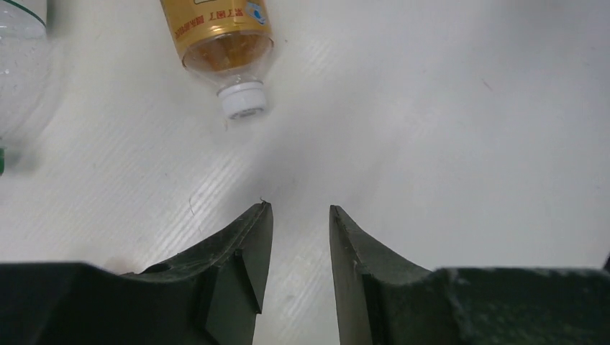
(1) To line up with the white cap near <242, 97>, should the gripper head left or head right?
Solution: left
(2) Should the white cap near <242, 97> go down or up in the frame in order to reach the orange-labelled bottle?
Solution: up
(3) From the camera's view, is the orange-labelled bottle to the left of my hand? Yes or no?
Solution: yes
